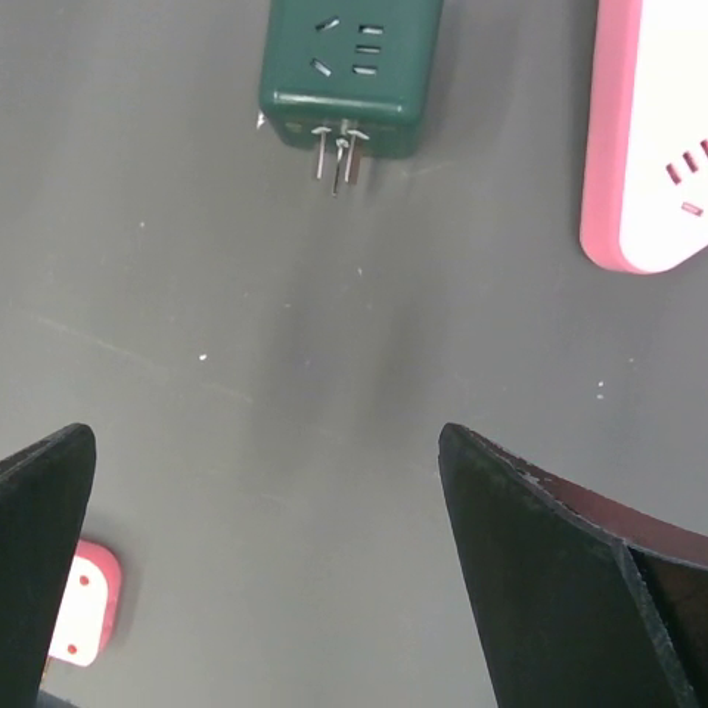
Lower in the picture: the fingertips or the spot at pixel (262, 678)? The spot at pixel (262, 678).
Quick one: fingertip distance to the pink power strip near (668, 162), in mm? 167 millimeters.
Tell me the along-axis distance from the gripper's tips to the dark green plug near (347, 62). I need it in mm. 114 millimeters.
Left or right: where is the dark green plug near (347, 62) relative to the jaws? Right.
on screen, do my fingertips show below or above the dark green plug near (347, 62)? Below.
